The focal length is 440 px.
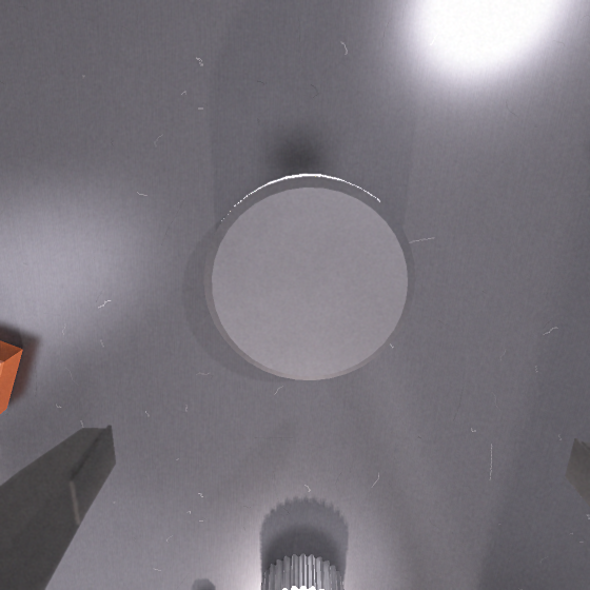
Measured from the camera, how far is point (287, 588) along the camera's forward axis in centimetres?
23.7

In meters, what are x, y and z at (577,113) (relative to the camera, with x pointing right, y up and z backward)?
(0.120, 0.077, -0.185)

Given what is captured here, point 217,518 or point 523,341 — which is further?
point 217,518

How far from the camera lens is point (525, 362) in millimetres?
219

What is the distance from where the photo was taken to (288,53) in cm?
18.0

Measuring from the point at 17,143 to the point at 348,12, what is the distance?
15.1 cm

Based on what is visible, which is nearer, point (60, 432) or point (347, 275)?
point (347, 275)

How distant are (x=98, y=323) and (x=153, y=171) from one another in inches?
3.13

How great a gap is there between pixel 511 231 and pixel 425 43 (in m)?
0.089

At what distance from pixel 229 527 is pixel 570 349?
0.206m

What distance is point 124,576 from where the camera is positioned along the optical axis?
10.29 inches

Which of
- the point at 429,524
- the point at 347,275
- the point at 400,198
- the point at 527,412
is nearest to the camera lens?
the point at 347,275

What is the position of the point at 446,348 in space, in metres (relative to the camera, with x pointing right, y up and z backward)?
(0.075, -0.026, -0.217)

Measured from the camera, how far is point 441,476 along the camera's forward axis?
239 mm

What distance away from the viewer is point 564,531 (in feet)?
0.816

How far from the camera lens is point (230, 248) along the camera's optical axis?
0.551 ft

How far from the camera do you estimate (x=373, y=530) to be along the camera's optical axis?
250mm

